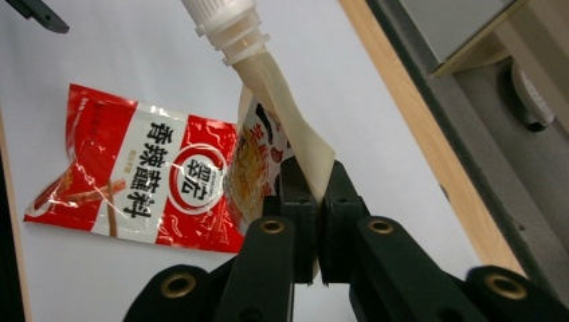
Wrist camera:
I want to know how far the spout seen at (224, 23) is from the camera. [m]
0.085 metres.
Is the pouch seen at (269, 126) farther from the camera than the red packet seen at (141, 177), or is it the other way around?
The red packet.
From this vantage point, how far off is point (456, 38), in m?
1.326 metres.
Of point (507, 192) and point (256, 40), which one is farther from the camera?
Point (507, 192).
